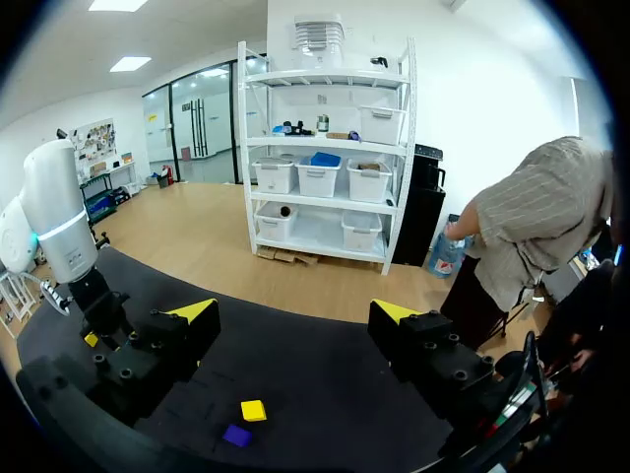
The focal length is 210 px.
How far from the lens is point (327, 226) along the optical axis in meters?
1.88

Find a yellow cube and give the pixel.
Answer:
(253, 410)

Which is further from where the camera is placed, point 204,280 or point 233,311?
point 204,280

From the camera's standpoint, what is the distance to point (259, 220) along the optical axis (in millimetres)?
1650

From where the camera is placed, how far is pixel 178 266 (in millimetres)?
1622

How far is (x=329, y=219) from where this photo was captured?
6.502 feet

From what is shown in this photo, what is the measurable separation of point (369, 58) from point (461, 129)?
1.01 metres

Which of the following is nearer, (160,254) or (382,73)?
(382,73)

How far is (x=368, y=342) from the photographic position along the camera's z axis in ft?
1.12

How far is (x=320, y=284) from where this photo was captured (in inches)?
58.70

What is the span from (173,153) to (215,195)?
1685 millimetres

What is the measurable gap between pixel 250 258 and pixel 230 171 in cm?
234.5

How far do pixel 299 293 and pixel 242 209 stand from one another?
1584mm

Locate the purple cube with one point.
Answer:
[236,435]

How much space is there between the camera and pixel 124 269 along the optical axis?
48.5 centimetres

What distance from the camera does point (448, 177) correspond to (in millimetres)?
1511

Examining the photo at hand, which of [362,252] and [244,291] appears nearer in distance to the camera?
[244,291]

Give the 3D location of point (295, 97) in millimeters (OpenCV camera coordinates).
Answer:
(-45, -1129, 1523)

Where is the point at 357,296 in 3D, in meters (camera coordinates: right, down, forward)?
(0.398, 0.470, 1.373)
